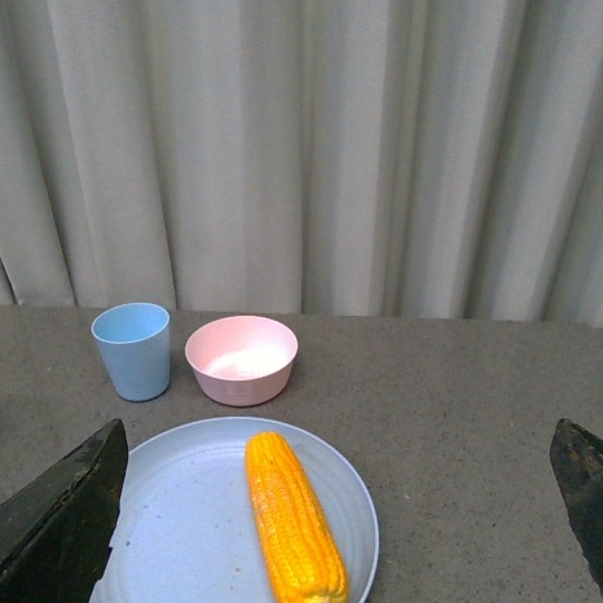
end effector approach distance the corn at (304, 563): 5.1 inches
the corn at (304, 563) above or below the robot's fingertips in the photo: below
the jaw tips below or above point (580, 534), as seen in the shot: above
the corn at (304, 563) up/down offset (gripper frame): down: 9.1 inches
